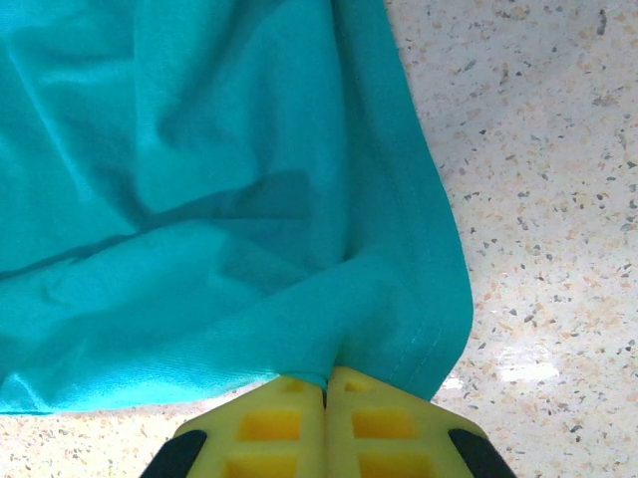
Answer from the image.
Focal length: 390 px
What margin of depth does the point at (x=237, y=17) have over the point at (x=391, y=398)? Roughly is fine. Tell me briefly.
Estimated 74 millimeters.
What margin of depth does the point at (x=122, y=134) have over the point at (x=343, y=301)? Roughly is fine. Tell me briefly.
Estimated 44 millimeters.
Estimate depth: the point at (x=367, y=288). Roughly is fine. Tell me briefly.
128 millimeters or so.
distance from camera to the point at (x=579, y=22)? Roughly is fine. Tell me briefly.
Maybe 129 millimeters.
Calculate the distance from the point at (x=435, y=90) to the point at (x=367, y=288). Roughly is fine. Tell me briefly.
approx 77 millimeters
